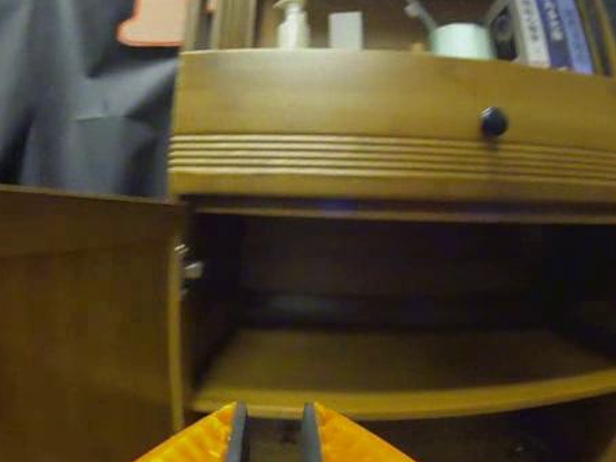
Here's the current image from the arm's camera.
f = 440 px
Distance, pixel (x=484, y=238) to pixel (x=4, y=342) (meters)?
0.665 m.

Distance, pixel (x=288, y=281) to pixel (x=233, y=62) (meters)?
0.445 m.

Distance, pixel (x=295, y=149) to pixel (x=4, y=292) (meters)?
0.246 m.

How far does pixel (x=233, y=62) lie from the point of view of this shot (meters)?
0.338 m.

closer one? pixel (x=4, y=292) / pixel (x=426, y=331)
Pixel (x=4, y=292).

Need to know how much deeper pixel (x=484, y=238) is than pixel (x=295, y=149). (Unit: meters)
0.326 m.

